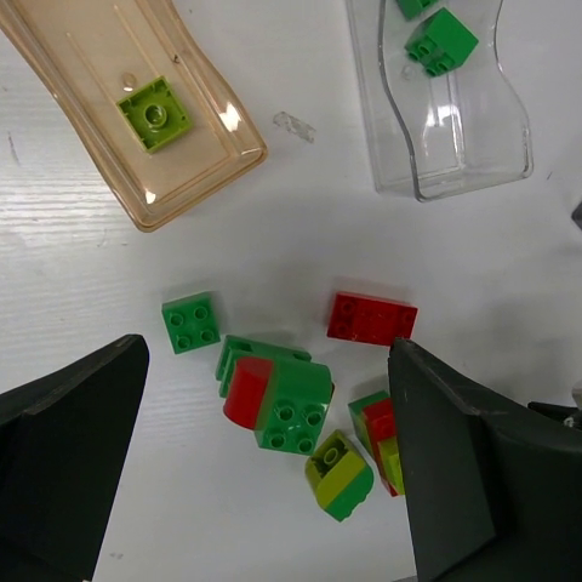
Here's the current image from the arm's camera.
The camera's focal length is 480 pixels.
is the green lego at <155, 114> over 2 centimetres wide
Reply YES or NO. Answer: YES
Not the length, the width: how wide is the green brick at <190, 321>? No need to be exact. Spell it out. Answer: three centimetres
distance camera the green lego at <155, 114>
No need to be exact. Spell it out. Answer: twenty-eight centimetres
